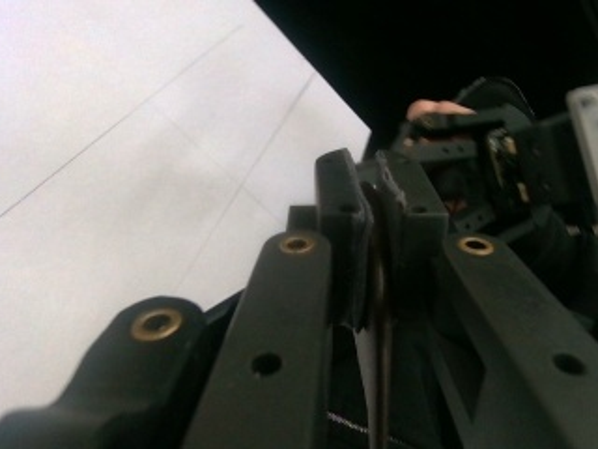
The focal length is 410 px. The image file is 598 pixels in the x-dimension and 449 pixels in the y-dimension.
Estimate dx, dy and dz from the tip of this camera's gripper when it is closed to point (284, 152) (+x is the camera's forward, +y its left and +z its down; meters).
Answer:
(0.290, 0.027, -0.065)

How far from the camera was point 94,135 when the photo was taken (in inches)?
10.42

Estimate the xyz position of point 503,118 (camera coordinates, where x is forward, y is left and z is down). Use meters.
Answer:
(0.228, -0.121, -0.062)

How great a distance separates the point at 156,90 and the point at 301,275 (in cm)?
28.7

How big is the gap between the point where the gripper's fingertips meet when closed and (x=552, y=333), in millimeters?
60

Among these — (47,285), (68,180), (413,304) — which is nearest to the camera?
(413,304)

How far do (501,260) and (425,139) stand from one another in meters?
0.165

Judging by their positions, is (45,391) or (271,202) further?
(271,202)

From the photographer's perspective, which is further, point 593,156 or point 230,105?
point 230,105

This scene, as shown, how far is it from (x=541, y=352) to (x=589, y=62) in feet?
4.187

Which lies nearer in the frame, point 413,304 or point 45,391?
point 413,304

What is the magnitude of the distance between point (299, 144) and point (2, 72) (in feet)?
0.803

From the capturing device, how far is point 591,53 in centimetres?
97.9

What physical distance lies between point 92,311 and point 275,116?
0.259 m

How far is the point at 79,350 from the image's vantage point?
209 mm

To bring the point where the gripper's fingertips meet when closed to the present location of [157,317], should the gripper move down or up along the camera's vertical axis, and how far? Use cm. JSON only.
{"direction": "down", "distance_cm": 1.9}

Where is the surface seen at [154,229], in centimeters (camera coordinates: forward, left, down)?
(26.5, 9.1, 0.3)

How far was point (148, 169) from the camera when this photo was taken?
28.2 cm

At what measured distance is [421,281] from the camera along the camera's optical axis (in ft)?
0.284

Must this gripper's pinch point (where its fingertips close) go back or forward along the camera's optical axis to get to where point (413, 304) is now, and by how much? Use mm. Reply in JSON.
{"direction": "back", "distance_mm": 18}

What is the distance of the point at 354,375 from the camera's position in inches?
13.40

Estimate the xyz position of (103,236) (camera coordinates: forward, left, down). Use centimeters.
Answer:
(24.2, 11.0, 0.7)

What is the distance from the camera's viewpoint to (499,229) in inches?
8.88

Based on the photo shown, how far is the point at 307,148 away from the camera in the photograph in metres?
0.427

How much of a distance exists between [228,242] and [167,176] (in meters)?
0.062

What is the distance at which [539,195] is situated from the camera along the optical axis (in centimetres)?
21.6

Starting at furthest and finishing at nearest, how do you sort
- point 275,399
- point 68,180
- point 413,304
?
point 68,180 → point 413,304 → point 275,399
